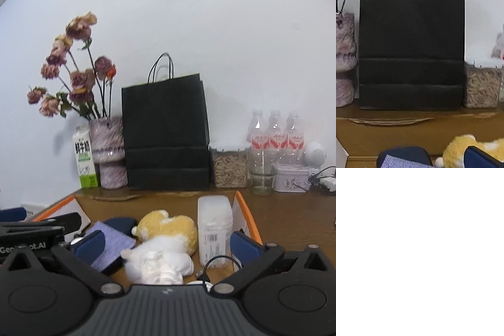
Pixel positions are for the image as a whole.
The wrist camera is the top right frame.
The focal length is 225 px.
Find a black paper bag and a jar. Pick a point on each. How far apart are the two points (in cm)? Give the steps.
Black paper bag: at (411, 42), depth ≈ 52.8 cm
Jar: at (482, 84), depth ≈ 54.5 cm
Gap across the image ≈ 20.9 cm
Depth gap = 54.5 - 52.8 = 1.7 cm
Straight-line distance = √(gap across the image² + depth gap²) = √(20.9² + 1.7²) = 21.0 cm
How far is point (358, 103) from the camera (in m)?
0.62
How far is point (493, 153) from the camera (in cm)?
24.7
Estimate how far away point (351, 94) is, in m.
0.60
